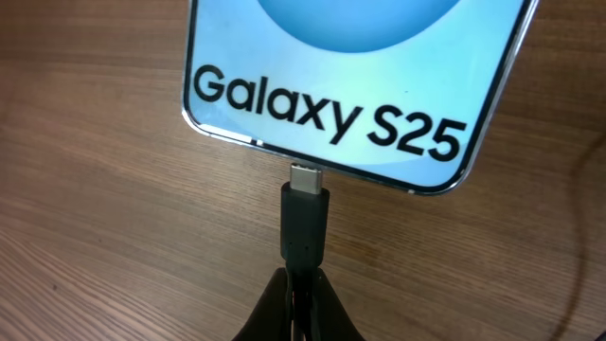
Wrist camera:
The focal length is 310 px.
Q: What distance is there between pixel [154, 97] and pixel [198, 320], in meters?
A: Roughly 0.261 m.
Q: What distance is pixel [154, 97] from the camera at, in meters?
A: Roughly 0.375 m.
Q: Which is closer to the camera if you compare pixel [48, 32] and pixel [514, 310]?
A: Pixel [514, 310].
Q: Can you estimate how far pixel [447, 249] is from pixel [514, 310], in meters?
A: Roughly 0.063 m.
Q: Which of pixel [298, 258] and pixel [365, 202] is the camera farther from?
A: Pixel [365, 202].
